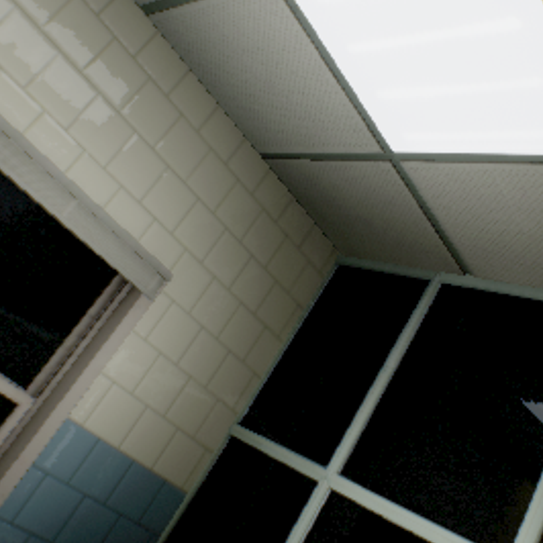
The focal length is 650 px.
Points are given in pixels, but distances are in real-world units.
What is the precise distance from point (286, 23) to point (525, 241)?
1.44m

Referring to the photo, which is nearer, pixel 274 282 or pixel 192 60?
pixel 192 60

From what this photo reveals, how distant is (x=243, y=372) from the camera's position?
3.89 m

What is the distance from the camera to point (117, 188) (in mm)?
3217

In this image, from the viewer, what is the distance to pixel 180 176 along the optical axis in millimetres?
3426

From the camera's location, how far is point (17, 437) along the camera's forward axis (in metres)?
3.18

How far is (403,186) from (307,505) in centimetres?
161

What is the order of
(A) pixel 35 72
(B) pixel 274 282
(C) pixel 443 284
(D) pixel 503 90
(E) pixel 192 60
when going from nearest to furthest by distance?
(D) pixel 503 90
(A) pixel 35 72
(E) pixel 192 60
(C) pixel 443 284
(B) pixel 274 282

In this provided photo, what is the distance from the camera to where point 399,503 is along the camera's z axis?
2.99 metres

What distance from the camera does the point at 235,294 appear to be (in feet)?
12.4

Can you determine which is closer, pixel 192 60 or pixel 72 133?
pixel 72 133

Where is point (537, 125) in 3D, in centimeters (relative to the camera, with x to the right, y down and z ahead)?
(97, -53, 226)

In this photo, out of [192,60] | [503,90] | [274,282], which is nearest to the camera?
[503,90]

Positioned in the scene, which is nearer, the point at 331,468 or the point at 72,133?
the point at 72,133

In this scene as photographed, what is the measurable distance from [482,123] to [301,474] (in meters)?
1.99

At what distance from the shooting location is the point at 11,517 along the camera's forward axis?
314 cm

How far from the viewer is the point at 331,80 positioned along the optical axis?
2.73 metres

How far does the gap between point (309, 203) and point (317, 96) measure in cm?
104

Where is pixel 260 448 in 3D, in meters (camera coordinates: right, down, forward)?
(-0.04, 0.94, 3.64)

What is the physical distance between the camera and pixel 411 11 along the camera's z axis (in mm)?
2151

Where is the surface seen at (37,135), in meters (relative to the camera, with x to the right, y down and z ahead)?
(-1.03, -0.61, 2.94)

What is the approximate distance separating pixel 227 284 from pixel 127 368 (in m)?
0.71

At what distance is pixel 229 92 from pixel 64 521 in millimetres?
2248
